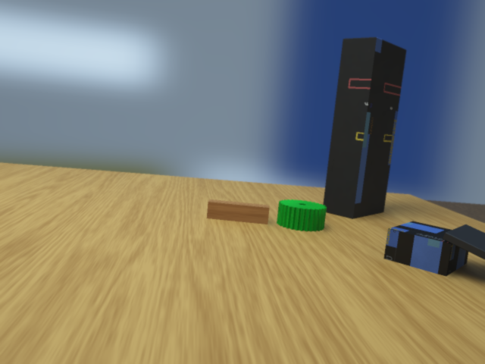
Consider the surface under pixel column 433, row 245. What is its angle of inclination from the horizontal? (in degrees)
About 90°
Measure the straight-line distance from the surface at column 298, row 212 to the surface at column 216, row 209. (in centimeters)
About 8 cm
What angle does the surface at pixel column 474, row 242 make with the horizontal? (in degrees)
About 13°
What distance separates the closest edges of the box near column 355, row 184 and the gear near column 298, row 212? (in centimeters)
About 6 cm
